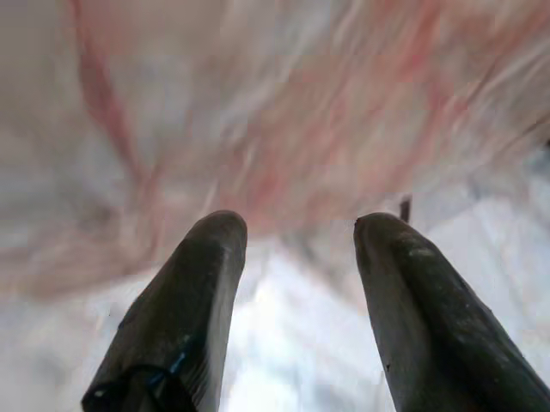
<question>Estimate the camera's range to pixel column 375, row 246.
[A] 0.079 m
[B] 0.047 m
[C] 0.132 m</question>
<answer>[A]</answer>
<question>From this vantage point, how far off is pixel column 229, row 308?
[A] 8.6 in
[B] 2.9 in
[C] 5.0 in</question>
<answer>[B]</answer>
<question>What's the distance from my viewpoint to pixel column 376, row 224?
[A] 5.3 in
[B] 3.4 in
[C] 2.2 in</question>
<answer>[B]</answer>
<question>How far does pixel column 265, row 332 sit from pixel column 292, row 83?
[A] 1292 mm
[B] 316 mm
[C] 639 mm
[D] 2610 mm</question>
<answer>[C]</answer>
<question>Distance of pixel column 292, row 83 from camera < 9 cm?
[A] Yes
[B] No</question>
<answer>[B]</answer>
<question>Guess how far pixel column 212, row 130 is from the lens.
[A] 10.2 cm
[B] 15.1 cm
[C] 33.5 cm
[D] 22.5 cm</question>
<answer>[D]</answer>
